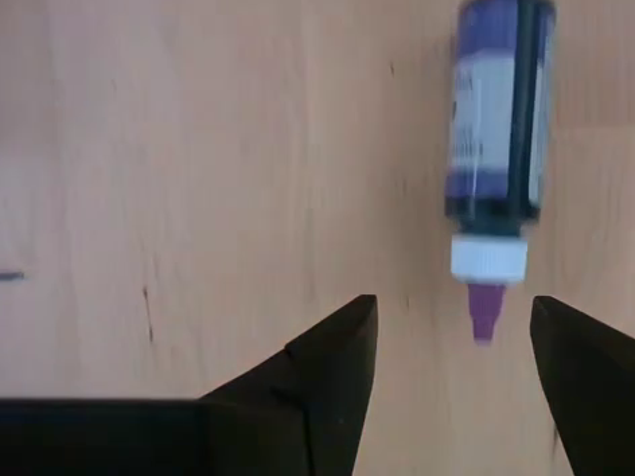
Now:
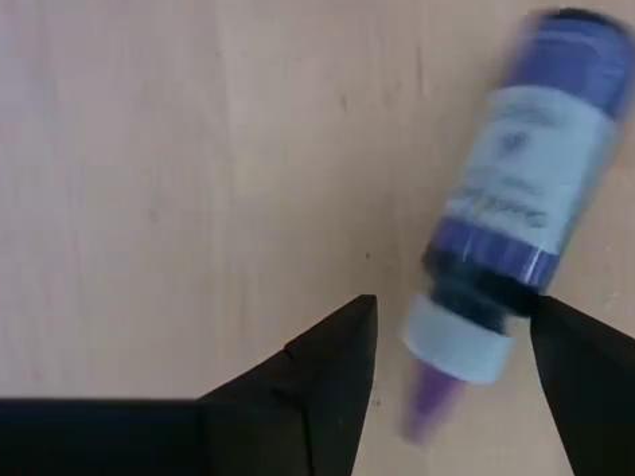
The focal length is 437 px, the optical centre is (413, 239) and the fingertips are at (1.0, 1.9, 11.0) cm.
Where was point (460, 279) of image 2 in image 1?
[477, 212]
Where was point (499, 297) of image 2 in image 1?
[510, 214]
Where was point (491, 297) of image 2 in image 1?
[505, 216]
